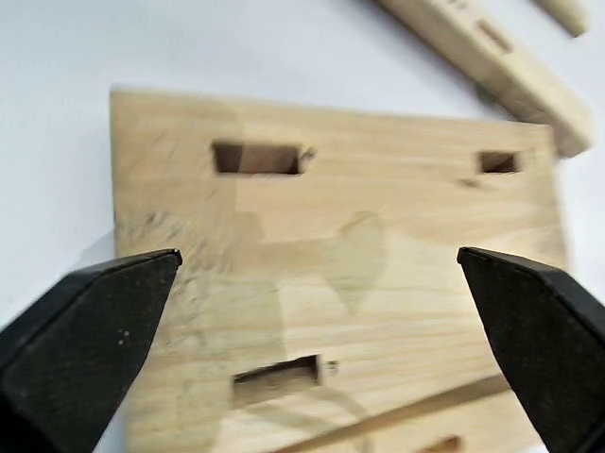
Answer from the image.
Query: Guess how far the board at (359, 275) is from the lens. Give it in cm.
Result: about 13.0 cm
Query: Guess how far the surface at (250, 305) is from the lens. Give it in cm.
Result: about 11.3 cm
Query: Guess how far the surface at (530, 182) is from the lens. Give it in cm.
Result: about 17.4 cm
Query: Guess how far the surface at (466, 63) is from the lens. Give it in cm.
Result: about 19.4 cm
